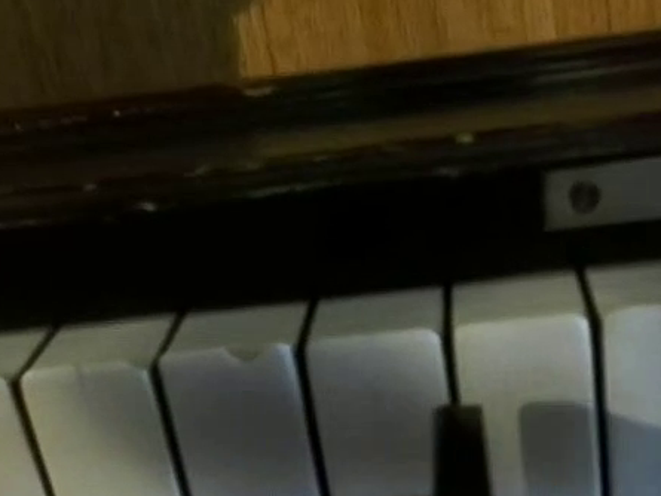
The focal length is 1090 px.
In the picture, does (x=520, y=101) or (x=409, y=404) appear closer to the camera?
(x=409, y=404)

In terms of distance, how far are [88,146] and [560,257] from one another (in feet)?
0.35

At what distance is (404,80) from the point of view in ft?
0.76

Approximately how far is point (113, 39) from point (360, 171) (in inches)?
31.61

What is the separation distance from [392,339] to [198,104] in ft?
0.28

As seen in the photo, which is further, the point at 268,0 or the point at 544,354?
the point at 268,0

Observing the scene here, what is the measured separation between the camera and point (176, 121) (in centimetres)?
23.7

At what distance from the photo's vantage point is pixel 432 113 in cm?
22.1

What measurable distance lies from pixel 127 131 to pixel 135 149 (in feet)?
0.04

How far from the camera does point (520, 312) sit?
0.17 m

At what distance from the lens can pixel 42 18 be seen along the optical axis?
954 millimetres

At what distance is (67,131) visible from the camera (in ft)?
0.80

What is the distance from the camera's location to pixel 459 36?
3.032 feet

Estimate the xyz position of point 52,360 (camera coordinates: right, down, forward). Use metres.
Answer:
(-0.047, 0.019, 0.187)

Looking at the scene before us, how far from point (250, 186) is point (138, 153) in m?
0.04

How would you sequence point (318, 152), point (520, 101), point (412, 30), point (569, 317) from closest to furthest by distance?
point (569, 317) < point (318, 152) < point (520, 101) < point (412, 30)

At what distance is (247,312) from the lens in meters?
0.20

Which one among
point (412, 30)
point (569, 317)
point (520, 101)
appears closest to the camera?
point (569, 317)

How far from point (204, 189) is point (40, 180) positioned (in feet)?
0.12

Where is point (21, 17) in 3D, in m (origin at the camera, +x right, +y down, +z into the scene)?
(-0.255, -0.190, 0.955)

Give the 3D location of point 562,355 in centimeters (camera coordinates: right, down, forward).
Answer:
(3.8, 1.7, 17.3)

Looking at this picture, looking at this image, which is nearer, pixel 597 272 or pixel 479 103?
pixel 597 272

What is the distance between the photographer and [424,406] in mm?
179
